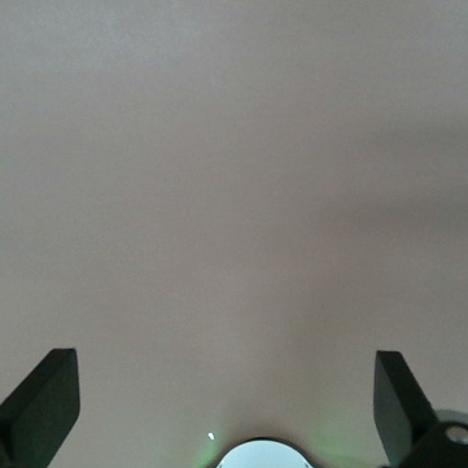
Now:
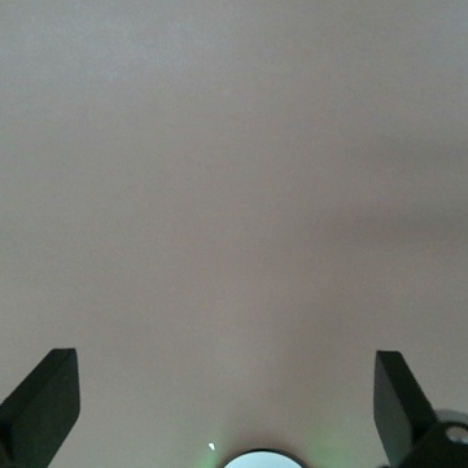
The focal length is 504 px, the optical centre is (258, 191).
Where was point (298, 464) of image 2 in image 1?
[299, 452]
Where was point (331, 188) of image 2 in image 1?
[323, 175]
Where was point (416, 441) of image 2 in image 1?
on the gripper
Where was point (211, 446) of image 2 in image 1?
[211, 436]
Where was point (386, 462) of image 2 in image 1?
on the gripper
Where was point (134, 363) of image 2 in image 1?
[131, 356]
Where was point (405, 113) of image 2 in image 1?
[396, 96]
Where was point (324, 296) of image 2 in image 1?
[320, 284]
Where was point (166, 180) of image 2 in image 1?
[156, 171]
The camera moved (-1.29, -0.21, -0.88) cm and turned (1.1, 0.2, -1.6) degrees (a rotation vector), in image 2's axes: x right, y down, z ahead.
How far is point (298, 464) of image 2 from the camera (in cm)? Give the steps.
In image 1: (299, 452)
Lens distortion: small
Without the rotation = (299, 452) rotated by (-1.1, -0.2, 1.6) degrees = (290, 465)
Parallax in x = 290 - 298 = -8 px, too small to triangulate
Depth ≈ 73.3 cm
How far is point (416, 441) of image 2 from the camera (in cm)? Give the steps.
In image 1: it moves with the camera, so can't triangulate
Depth ≈ 11.4 cm
